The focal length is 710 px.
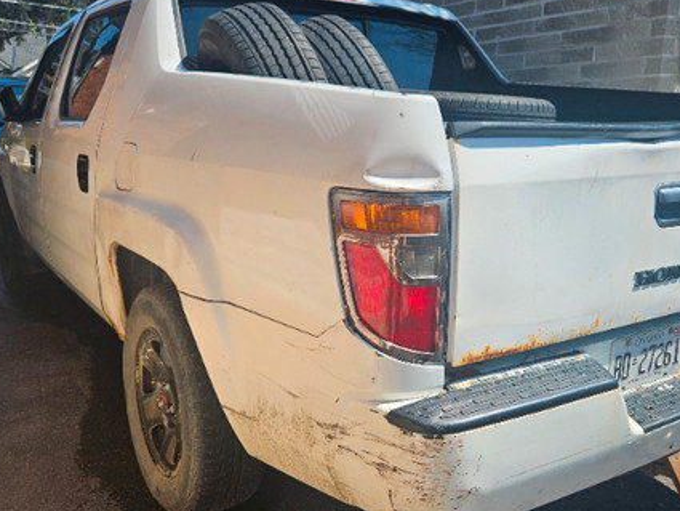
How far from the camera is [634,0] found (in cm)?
423

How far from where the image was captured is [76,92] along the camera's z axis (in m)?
3.59

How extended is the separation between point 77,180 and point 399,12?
171cm

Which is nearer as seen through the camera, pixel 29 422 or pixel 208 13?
pixel 208 13

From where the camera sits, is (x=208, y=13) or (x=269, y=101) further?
(x=208, y=13)

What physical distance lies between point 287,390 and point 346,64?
114cm

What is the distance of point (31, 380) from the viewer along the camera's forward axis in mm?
4173

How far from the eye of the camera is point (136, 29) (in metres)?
2.92

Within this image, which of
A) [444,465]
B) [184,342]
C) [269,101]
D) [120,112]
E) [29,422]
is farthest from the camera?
[29,422]

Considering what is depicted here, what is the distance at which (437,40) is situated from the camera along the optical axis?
3644 millimetres

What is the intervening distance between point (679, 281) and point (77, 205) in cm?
255

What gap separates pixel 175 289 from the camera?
8.15 ft

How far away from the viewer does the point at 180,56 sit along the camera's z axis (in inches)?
106

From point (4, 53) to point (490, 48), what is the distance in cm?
6101

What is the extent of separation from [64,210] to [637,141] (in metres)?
2.71

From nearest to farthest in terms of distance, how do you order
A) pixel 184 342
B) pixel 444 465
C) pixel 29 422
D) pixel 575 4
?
pixel 444 465 < pixel 184 342 < pixel 29 422 < pixel 575 4

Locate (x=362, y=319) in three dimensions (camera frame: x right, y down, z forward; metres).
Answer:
(0.05, 0.15, 1.67)

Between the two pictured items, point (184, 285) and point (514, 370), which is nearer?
point (514, 370)

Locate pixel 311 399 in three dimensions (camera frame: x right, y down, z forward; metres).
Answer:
(-0.07, 0.37, 1.82)

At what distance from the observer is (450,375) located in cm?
174

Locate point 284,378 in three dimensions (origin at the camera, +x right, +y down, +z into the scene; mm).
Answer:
(-149, 332, 1896)

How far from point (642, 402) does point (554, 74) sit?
3.34 metres

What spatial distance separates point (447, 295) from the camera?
1.67m
